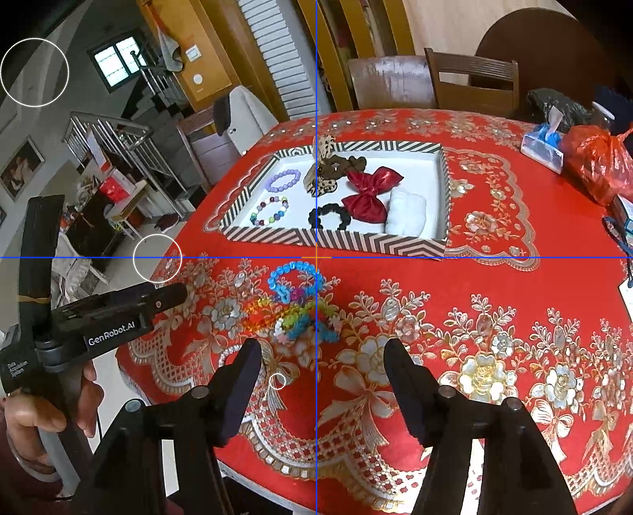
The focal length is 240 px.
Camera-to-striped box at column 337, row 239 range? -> 28.8 centimetres
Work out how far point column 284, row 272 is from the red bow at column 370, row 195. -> 16.2 centimetres
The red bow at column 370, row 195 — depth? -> 32.3 centimetres
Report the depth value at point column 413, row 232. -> 25.2 centimetres
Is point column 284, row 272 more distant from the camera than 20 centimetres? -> yes
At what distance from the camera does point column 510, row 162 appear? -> 31.6 centimetres
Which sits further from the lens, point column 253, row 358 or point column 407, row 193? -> point column 407, row 193
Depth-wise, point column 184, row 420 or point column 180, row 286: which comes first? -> point column 184, row 420
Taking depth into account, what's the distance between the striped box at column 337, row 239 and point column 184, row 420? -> 25.3 centimetres
